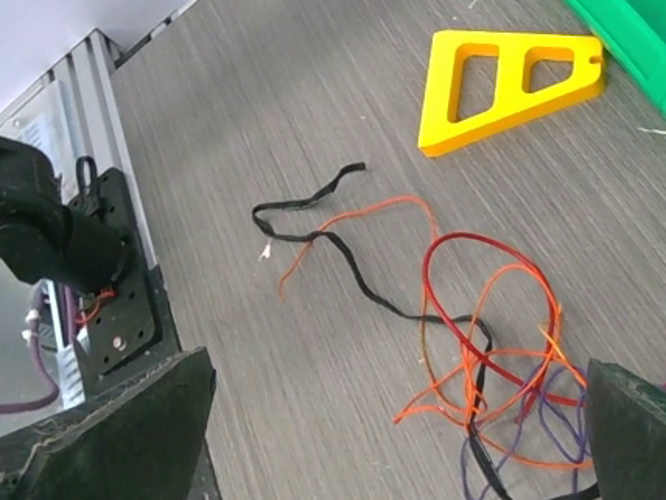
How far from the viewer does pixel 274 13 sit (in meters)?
0.64

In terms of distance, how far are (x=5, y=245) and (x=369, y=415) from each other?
0.29 metres

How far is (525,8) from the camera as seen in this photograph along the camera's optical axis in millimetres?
484

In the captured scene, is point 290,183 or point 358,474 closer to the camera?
point 358,474

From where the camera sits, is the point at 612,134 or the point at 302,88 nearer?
the point at 612,134

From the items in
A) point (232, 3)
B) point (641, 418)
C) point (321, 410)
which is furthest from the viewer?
point (232, 3)

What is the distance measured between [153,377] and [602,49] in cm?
38.9

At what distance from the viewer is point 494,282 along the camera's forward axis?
418 millimetres

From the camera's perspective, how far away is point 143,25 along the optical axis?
2.659ft

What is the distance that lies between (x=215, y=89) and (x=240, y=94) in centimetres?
3.5

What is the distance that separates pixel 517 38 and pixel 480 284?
17.3 centimetres

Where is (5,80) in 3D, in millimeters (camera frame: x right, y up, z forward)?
(-365, 189, 813)

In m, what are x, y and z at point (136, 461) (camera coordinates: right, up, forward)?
(-0.032, -0.035, 0.113)

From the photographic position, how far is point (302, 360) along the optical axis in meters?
0.48

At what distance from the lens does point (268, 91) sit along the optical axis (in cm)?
60.2

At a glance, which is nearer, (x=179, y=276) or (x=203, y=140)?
(x=179, y=276)

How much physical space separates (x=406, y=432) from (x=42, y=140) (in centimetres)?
54.7

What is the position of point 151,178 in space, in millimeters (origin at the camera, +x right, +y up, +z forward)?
(-164, 65, 646)

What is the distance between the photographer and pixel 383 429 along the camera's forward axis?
1.386 ft

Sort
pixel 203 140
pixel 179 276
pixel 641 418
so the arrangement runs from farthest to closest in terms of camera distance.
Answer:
pixel 203 140, pixel 179 276, pixel 641 418

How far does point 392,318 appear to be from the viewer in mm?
449

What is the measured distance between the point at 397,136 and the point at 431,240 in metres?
0.09

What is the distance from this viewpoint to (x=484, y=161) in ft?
1.49
